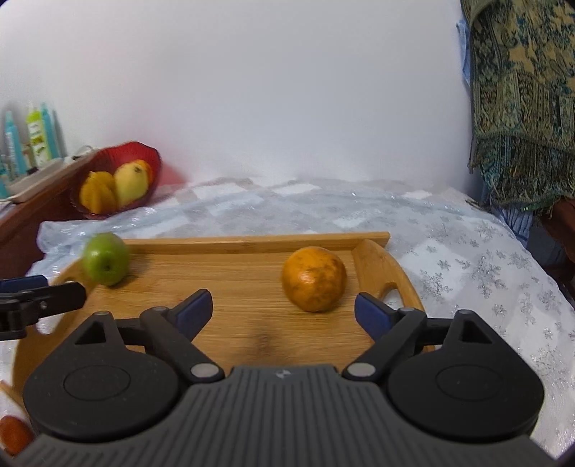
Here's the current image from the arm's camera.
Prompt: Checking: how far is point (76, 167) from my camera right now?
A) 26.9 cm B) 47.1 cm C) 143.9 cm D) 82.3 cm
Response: B) 47.1 cm

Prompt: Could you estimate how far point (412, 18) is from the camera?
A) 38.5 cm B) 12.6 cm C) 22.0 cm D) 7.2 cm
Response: A) 38.5 cm

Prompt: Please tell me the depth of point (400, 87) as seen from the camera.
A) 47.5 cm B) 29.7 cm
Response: A) 47.5 cm

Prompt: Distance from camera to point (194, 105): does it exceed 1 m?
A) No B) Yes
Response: A) No

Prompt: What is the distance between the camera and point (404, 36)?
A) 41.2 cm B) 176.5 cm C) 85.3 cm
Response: A) 41.2 cm

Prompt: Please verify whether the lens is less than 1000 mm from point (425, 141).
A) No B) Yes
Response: B) Yes

